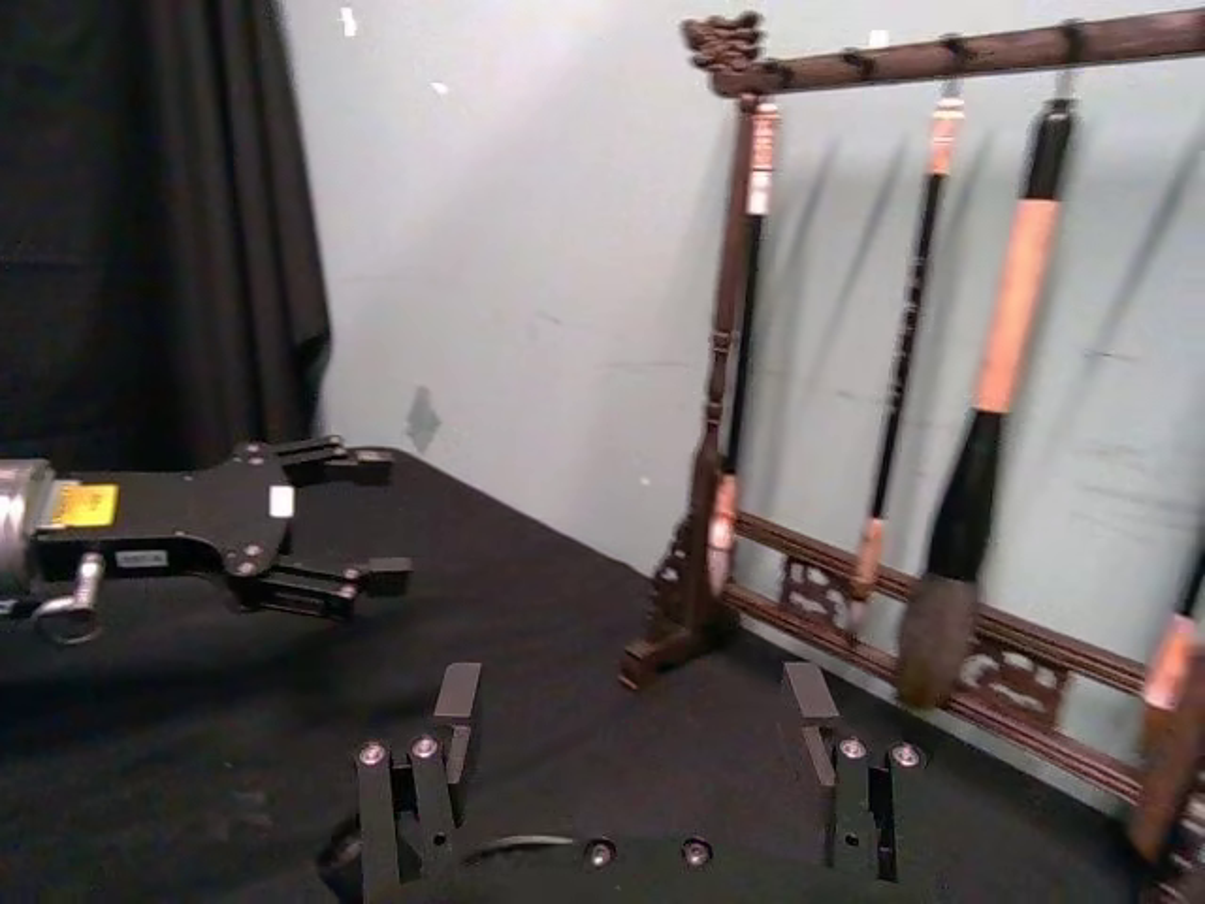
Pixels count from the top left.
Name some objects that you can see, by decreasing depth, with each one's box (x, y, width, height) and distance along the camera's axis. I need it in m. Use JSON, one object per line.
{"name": "black curtain", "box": [0, 0, 329, 469], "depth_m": 0.869}
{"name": "calligraphy brush", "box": [708, 102, 71, 493], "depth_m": 0.411}
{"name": "wooden brush rack", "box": [621, 8, 584, 794], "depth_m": 0.324}
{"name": "calligraphy brush", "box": [896, 72, 179, 636], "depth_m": 0.314}
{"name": "calligraphy brush", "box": [847, 79, 117, 558], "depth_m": 0.290}
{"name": "calligraphy brush", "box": [1143, 537, 62, 213], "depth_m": 0.275}

